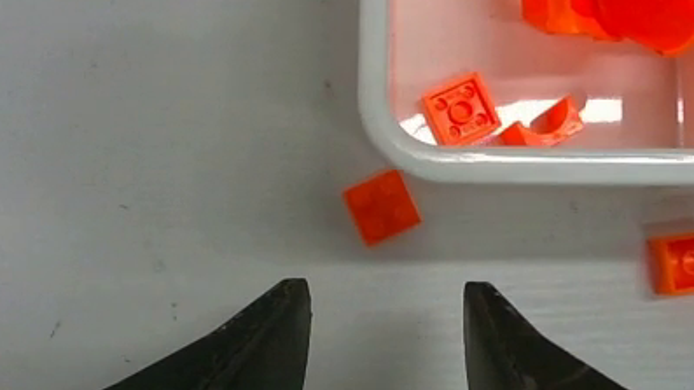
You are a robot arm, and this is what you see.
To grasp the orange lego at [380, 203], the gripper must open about 16 mm.
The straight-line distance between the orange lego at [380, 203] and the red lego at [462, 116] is 31 mm.
